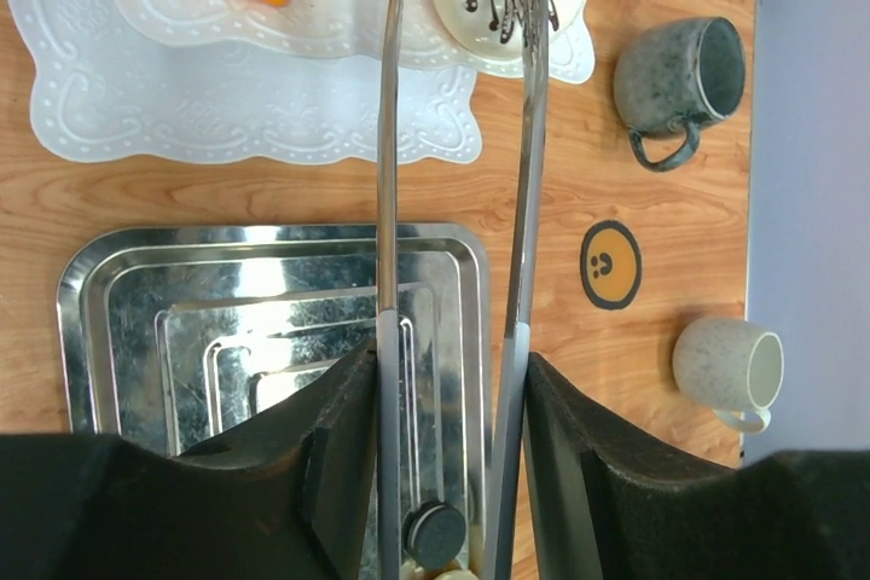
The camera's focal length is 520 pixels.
Along the gripper's pointing direction, would the yellow smiley coaster at (610, 254) lie beyond a 0.12m advance? Yes or no?
Answer: Yes.
Which way should the end effector shift to line up with the tray at (213, 314), left or right? Answer in a sentence.
Answer: Horizontally, the tray at (213, 314) is offset from the gripper to the left.
If I wanted my jaws lined up with the yellow smiley coaster at (610, 254), how far would I slide sideways, in m? Roughly is fine. Answer in a sentence.
Answer: Taken left-right from the claw, the yellow smiley coaster at (610, 254) is located 0.14m to the right.
